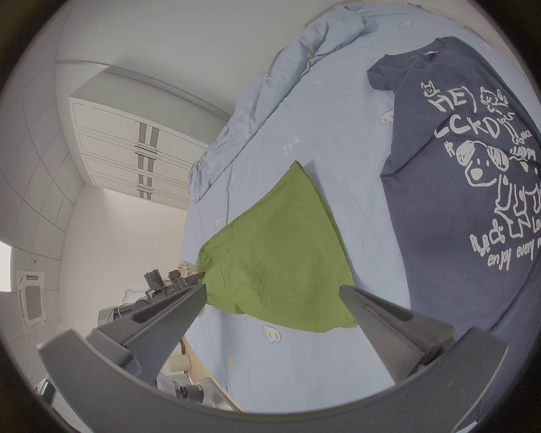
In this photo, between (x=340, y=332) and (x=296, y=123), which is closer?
(x=340, y=332)

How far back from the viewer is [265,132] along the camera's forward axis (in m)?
0.454

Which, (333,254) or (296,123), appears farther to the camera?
(296,123)

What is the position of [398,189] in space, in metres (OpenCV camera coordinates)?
(0.159, -0.033, 0.143)

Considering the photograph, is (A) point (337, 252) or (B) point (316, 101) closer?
(A) point (337, 252)

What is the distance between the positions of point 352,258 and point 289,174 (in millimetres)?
186

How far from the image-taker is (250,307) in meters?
0.246

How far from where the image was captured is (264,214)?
29.4cm

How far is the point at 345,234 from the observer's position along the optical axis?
0.189 m

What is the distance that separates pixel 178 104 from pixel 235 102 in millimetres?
566

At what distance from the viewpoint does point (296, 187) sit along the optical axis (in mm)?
255

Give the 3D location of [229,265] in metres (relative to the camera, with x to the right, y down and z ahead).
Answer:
(-0.095, 0.117, 0.329)

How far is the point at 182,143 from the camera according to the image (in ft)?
3.613

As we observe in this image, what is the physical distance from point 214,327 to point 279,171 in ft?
1.731

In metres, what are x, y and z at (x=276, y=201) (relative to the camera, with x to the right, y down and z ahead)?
(0.013, -0.029, 0.280)

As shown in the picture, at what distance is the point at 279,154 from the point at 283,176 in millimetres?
102

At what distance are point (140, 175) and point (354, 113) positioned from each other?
6.969ft

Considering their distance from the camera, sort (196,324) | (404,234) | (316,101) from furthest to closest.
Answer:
1. (196,324)
2. (316,101)
3. (404,234)

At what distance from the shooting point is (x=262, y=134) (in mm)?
467

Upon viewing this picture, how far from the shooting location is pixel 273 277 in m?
0.236

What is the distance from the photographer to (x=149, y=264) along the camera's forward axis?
2.561 meters

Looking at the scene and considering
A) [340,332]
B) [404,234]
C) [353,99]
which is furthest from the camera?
[353,99]

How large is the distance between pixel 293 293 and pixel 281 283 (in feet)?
0.093
